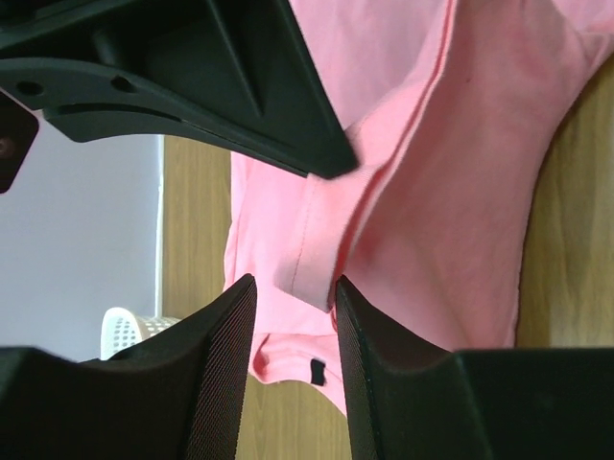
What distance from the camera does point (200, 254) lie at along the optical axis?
1.699 ft

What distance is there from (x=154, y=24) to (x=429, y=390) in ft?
0.472

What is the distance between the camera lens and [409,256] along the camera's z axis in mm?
155

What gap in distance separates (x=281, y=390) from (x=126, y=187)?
459 millimetres

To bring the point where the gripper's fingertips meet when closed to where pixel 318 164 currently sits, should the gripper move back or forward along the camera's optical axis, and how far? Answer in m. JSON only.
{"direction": "back", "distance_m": 0.020}

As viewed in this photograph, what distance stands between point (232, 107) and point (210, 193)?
1.240 feet

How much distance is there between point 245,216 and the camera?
410 mm

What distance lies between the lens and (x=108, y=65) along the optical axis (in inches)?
4.87

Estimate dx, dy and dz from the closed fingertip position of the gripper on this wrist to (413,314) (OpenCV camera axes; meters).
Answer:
(0.051, 0.018, 0.011)

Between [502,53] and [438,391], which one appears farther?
[502,53]

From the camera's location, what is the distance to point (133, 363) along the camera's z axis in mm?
61

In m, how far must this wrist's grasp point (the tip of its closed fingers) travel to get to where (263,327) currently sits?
0.246

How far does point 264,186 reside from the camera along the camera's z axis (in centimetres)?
38.2

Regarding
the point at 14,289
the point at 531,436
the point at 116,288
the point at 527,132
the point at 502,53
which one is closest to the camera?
the point at 531,436

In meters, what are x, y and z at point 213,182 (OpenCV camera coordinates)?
(-0.126, -0.069, 0.490)

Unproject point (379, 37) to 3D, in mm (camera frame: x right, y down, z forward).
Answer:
(52, -146, 276)

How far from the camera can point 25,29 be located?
0.120 m

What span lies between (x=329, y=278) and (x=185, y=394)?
7.6cm

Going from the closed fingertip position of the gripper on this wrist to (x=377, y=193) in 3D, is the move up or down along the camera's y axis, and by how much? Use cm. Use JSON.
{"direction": "up", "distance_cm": 3.0}

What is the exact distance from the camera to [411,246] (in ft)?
0.510

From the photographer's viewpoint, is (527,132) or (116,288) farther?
(116,288)

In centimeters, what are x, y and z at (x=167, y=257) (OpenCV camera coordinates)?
(-23.5, 3.6, 61.8)

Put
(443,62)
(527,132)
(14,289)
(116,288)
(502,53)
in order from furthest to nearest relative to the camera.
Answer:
(116,288)
(14,289)
(527,132)
(502,53)
(443,62)

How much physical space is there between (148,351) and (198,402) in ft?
0.047

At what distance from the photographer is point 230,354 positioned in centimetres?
9.9

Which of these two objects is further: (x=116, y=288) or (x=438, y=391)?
(x=116, y=288)

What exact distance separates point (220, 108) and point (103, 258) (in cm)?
58.9
